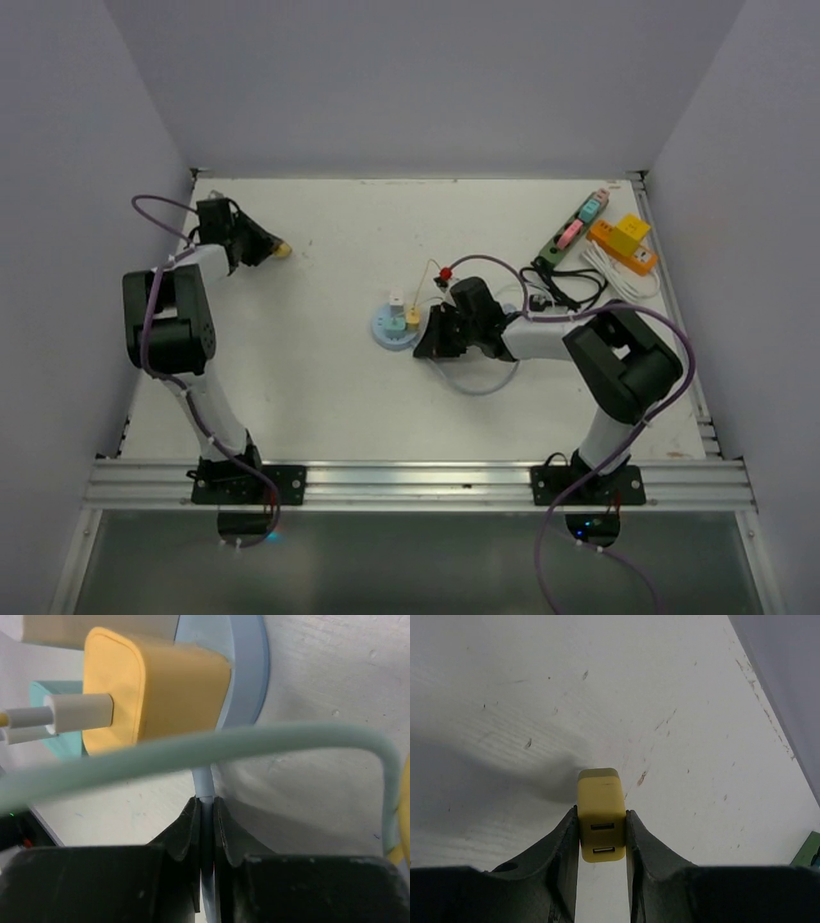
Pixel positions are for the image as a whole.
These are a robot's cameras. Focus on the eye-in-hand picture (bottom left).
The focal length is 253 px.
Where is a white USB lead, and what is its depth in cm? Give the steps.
Pixel: (77, 711)
Edges: (55, 695), (57, 733)
Apparent span = sqrt((57 - 55)**2 + (733 - 695)**2) = 38 px
Actual span ~ 1.4 cm
Depth = focal length * actual span / apparent span = 253 * 1.4 / 38 = 9.3 cm
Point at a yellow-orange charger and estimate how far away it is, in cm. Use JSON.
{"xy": [160, 689], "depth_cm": 9.5}
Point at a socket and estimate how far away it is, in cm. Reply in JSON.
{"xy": [248, 672], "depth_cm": 11.6}
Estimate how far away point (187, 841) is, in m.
0.082
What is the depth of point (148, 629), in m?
0.126
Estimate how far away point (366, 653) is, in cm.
9.1
